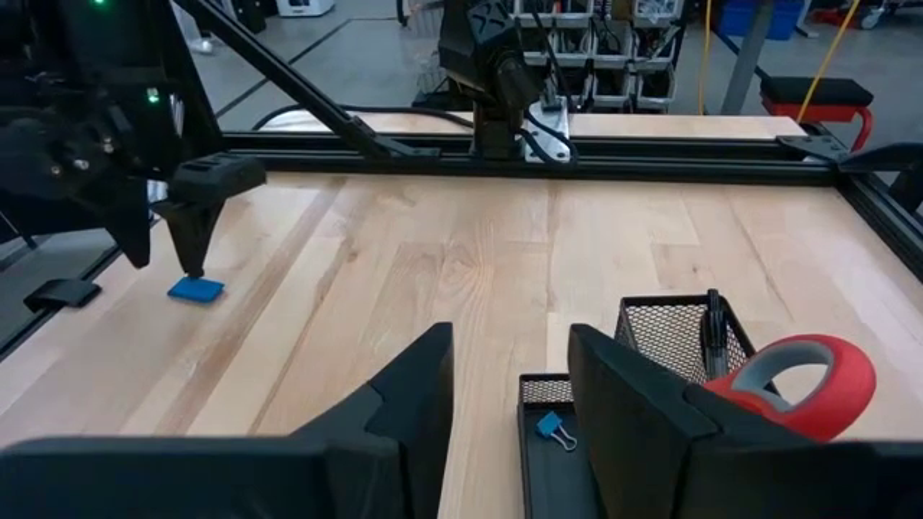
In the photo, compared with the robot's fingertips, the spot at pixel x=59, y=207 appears higher.
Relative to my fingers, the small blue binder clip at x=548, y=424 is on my right.
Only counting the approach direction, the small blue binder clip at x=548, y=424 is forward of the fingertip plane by 0.14 m.
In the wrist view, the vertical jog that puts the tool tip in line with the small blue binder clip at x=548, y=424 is 0.14 m down.
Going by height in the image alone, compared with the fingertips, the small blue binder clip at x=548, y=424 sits lower.
